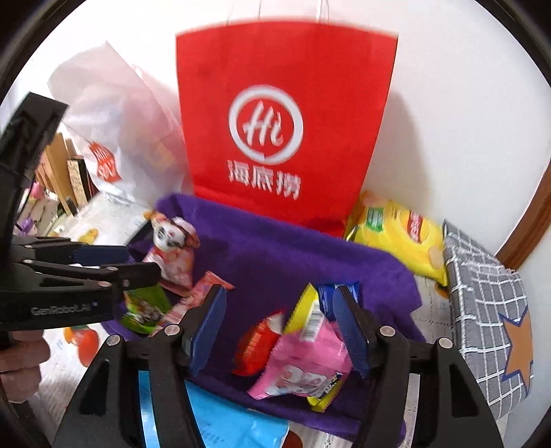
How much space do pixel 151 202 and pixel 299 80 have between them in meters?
0.291

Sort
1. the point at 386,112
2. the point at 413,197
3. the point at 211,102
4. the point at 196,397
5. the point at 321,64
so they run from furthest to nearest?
the point at 413,197 → the point at 386,112 → the point at 211,102 → the point at 321,64 → the point at 196,397

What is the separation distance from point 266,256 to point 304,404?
0.594 feet

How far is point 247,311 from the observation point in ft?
0.712

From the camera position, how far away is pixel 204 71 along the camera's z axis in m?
0.164

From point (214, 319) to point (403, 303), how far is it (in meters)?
0.197

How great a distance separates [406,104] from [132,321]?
1.464 ft

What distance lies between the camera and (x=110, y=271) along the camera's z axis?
9.5 cm

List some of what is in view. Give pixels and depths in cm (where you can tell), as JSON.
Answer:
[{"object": "yellow chip bag", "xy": [399, 234], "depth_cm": 26.4}, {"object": "red packet", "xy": [257, 341], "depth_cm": 15.3}, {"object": "grey checked cushion", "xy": [489, 310]}, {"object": "pink packet", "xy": [307, 362], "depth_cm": 13.3}, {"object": "red paper bag", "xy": [282, 131], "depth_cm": 19.4}]

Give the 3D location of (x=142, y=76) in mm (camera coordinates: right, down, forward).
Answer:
(-281, -323, 271)

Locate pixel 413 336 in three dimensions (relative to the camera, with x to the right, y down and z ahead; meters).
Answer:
(0.133, 0.102, 0.164)

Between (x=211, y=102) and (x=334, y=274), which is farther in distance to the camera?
(x=334, y=274)

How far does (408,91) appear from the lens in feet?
0.695

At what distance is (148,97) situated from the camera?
220 mm

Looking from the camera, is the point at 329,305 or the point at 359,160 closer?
the point at 359,160

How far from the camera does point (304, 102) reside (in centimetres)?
16.6

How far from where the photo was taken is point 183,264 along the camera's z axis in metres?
0.218

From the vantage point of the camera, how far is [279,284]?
0.797 feet
